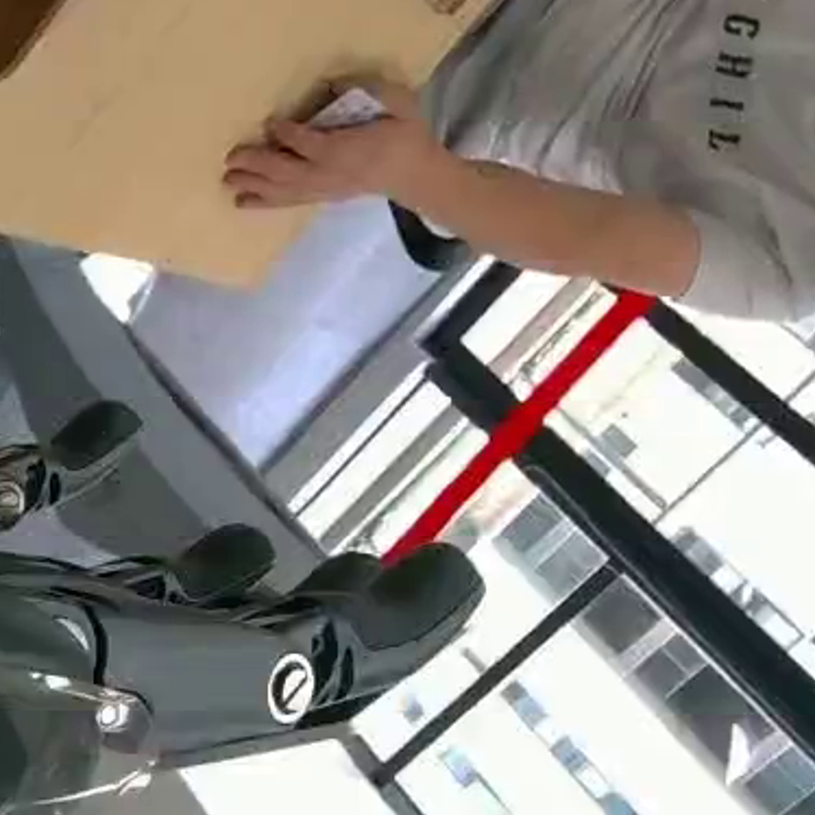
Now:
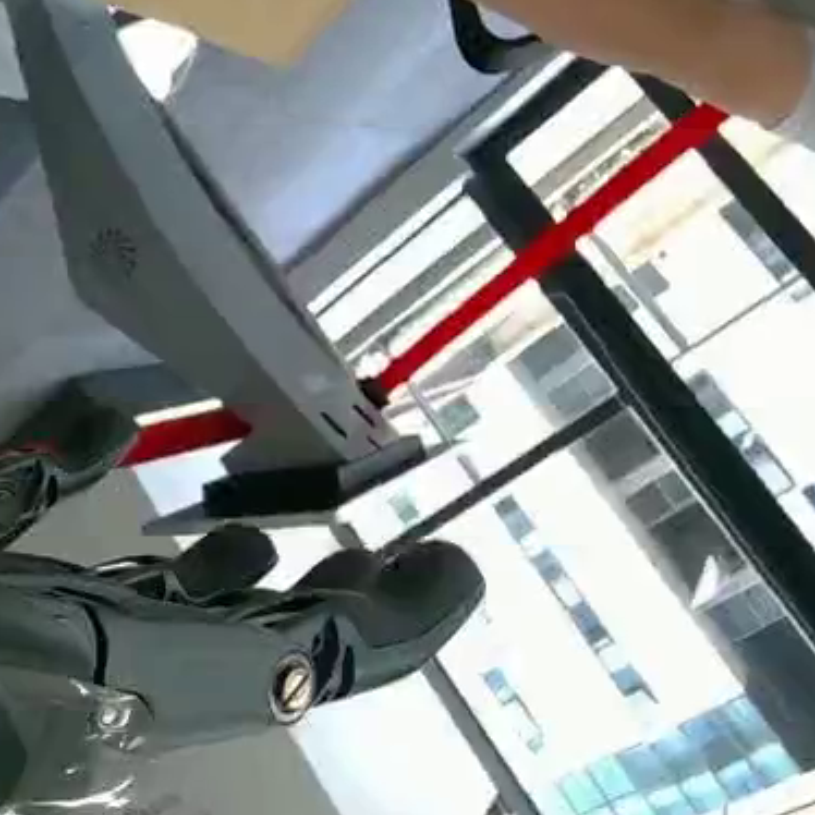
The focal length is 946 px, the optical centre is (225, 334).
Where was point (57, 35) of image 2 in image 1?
[24, 271]
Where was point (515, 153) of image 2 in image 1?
[468, 336]
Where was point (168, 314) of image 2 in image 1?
[155, 533]
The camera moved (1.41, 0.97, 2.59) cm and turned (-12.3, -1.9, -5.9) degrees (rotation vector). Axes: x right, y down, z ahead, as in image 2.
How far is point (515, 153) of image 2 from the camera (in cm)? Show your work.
In image 1: (468, 336)
Lens distortion: small
Without the rotation = (468, 336) rotated by (12.3, 1.9, 5.9) degrees = (516, 157)
Shift in y = 157 − 153 = 4 px, too small to triangulate
Depth by eye ≈ 351.4 cm
